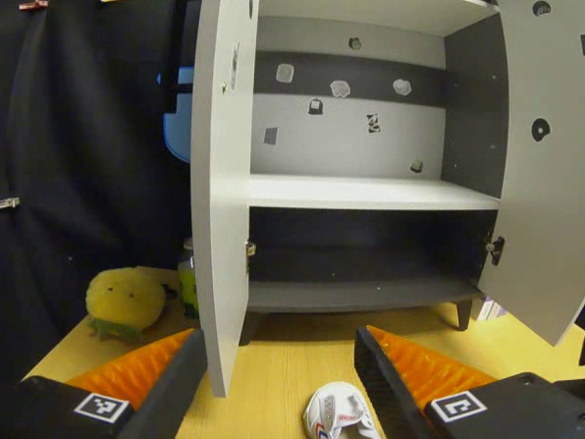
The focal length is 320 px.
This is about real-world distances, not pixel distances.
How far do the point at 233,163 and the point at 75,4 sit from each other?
990mm

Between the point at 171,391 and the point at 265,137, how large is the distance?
682 millimetres

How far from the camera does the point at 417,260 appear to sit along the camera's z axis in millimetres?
655

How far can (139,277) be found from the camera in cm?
57.0

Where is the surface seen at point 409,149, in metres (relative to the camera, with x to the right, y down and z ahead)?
(0.297, -0.192, 0.731)

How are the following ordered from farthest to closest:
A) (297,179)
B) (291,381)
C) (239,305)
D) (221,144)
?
1. (297,179)
2. (291,381)
3. (239,305)
4. (221,144)

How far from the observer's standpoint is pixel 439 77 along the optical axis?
672 mm

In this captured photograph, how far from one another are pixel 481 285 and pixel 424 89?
543 mm

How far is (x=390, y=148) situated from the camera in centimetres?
73.0

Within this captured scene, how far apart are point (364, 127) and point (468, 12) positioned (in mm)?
411

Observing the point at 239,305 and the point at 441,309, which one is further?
the point at 441,309

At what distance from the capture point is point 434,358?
0.115m

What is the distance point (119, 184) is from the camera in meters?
0.783

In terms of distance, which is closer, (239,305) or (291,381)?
(239,305)

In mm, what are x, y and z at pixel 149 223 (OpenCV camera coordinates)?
(-404, 21, 827)

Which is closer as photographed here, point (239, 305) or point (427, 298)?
point (239, 305)

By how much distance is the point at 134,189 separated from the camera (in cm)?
79.3

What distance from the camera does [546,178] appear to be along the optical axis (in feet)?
1.189

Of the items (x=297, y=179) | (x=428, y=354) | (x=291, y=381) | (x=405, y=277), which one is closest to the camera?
(x=428, y=354)

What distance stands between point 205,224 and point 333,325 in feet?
1.599

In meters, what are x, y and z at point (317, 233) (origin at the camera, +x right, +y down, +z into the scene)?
(0.061, 0.039, 0.756)

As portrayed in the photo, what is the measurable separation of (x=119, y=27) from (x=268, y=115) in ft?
1.859

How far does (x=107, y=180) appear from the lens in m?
0.775
